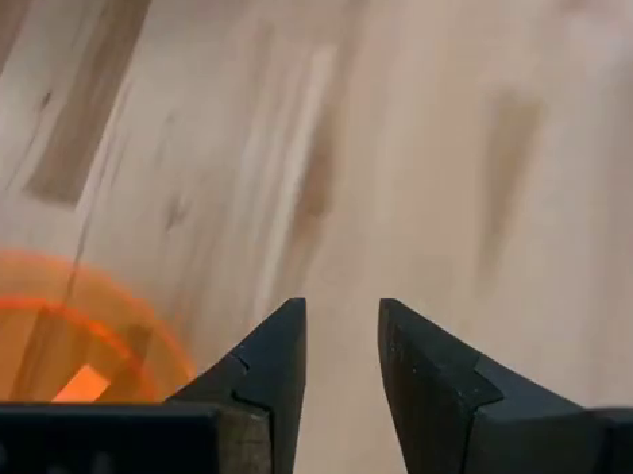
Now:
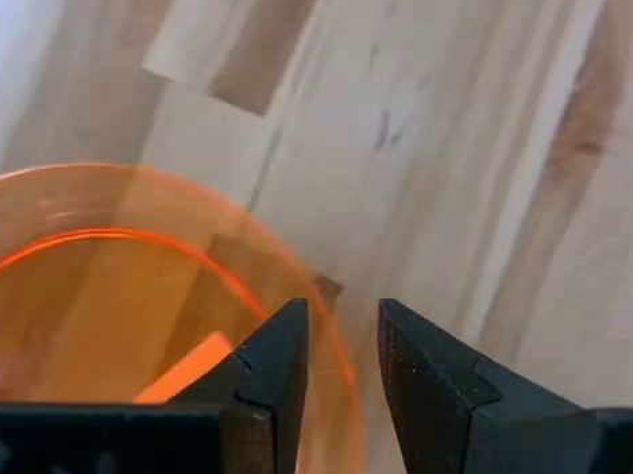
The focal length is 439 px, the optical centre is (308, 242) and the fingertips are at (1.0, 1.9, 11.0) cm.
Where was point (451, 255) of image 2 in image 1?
[233, 290]
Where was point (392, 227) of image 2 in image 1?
[187, 276]
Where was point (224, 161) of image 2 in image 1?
[45, 243]
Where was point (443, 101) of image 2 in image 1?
[215, 190]
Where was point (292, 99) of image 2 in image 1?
[97, 192]
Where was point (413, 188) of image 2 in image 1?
[200, 249]
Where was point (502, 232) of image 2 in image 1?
[267, 272]
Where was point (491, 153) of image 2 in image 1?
[253, 219]
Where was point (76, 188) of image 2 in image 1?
out of view
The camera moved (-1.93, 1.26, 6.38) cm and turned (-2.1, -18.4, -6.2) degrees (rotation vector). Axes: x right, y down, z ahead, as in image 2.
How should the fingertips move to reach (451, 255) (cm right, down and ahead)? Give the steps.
Match in image 1: (233, 290)
Lens distortion: small
With the camera's turn undone = (233, 290) rotated by (2.1, 18.4, 6.2) degrees = (371, 273)
Shift in x = 371 - 451 = -80 px
Pixels from centre = 371 - 308 = 63 px
Depth = (focal length · move right - pixels from centre · move ahead) / shift = (439 · (-1.93) - 63 · 6.38) / (-80) = (-847.27 - 401.94) / (-80) = -1249.21 / (-80) = 15.6 cm
Right of the camera = (x - centre x) · depth / focal length = (451 - 308) · 15.6 / 439 = 5.1 cm
Down from the camera = (y - centre y) · depth / focal length = (255 - 242) · 15.6 / 439 = 0.5 cm
From the fingertips = (right, down, depth) - fingertips = (5.1, 0.5, 15.6) - (1.0, 1.9, 11.0) = (4.1, -1.4, 4.6) cm
Would the fingertips close on that exact spot? no
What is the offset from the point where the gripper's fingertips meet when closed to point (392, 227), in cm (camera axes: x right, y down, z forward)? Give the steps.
Match in image 1: (187, 276)
Lens distortion: small
With the camera's turn undone = (187, 276) rotated by (2.1, 18.4, 6.2) degrees = (329, 254)
Shift in x = 329 - 392 = -63 px
Pixels from centre = 329 - 308 = 21 px
Depth = (focal length · move right - pixels from centre · move ahead) / shift = (439 · (-1.93) - 21 · 6.38) / (-63) = (-847.27 - 133.98) / (-63) = -981.25 / (-63) = 15.6 cm
Right of the camera = (x - centre x) · depth / focal length = (392 - 308) · 15.6 / 439 = 3.0 cm
Down from the camera = (y - centre y) · depth / focal length = (227 - 242) · 15.6 / 439 = -0.5 cm
From the fingertips = (right, down, depth) - fingertips = (3.0, -0.5, 15.6) - (1.0, 1.9, 11.0) = (2.0, -2.4, 4.6) cm
Would the fingertips close on that exact spot? no
